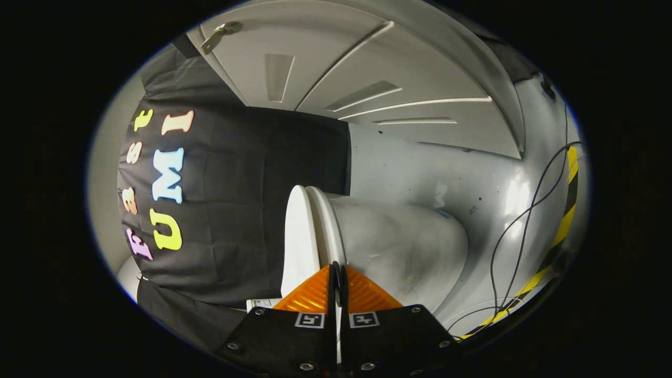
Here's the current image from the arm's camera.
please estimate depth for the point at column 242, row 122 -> Somewhere near 0.816 m.
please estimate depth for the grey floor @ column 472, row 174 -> Somewhere near 0.366 m.
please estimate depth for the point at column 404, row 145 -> Somewhere near 0.608 m.
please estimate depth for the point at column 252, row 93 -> Somewhere near 0.229 m.
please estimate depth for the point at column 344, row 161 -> Somewhere near 1.130 m.
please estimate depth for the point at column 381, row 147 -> Somewhere near 0.748 m.
